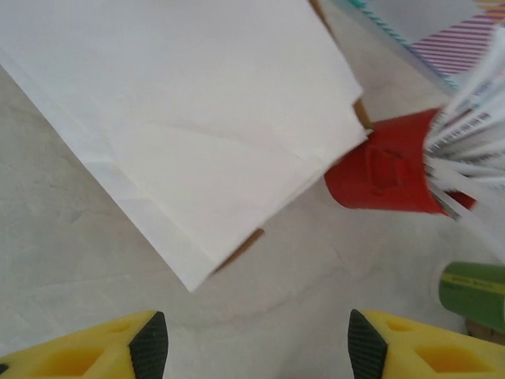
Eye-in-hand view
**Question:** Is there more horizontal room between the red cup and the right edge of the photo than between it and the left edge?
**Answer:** no

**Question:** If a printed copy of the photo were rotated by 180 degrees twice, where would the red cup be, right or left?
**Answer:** right

